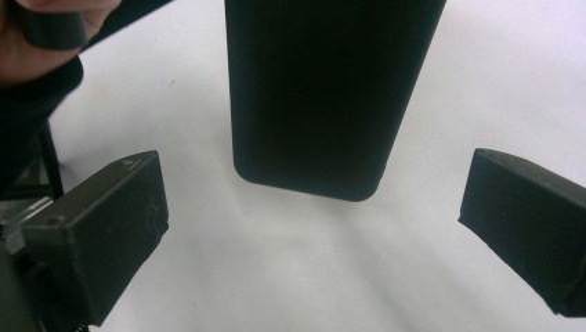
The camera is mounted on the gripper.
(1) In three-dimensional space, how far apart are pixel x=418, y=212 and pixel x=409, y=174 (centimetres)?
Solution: 2.6 centimetres
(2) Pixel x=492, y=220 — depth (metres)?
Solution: 0.079 metres
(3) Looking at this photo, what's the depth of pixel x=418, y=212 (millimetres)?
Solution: 183 millimetres
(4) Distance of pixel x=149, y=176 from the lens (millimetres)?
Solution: 78 millimetres
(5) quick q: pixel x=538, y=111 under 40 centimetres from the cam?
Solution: yes
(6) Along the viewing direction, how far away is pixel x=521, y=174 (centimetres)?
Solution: 7.2 centimetres
